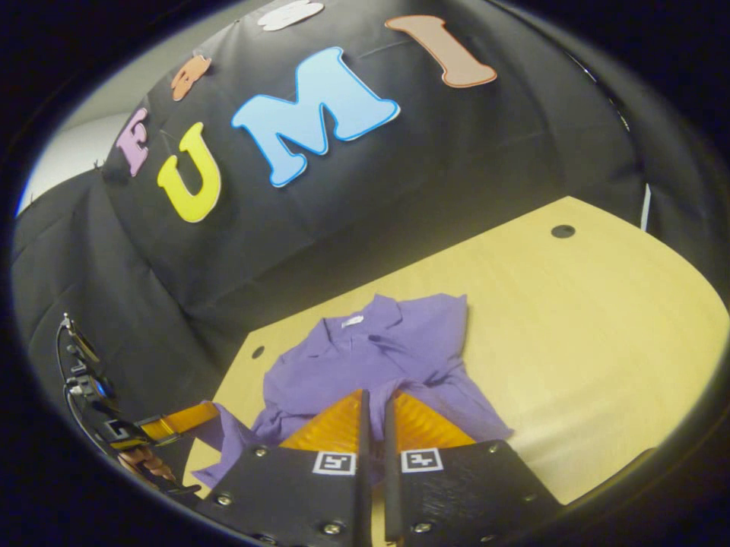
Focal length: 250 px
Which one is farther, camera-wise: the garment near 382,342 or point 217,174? point 217,174
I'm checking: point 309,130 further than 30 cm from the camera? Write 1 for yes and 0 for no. 1
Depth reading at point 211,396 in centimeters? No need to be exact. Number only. 89
